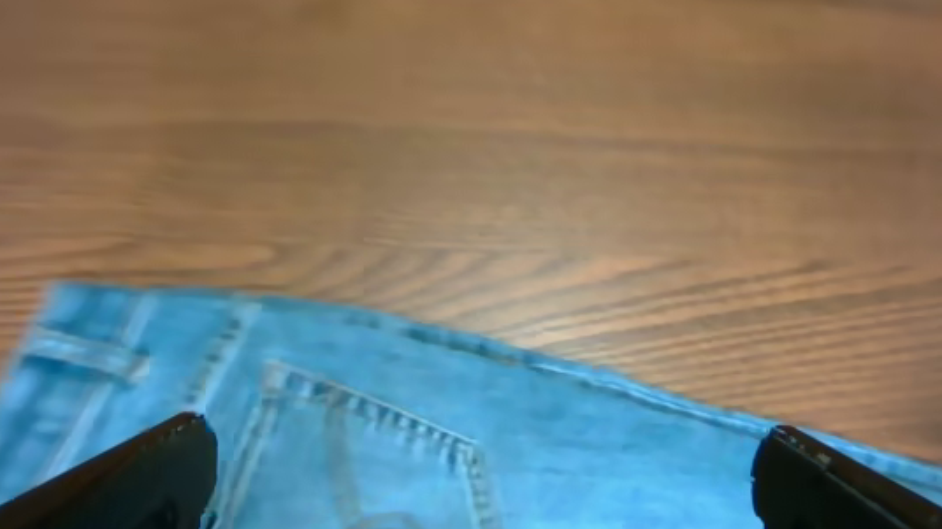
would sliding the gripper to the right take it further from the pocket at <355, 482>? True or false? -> True.
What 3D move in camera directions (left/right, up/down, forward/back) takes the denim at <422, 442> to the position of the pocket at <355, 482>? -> Left by 3.2 centimetres / down by 1.7 centimetres / back by 1.0 centimetres.
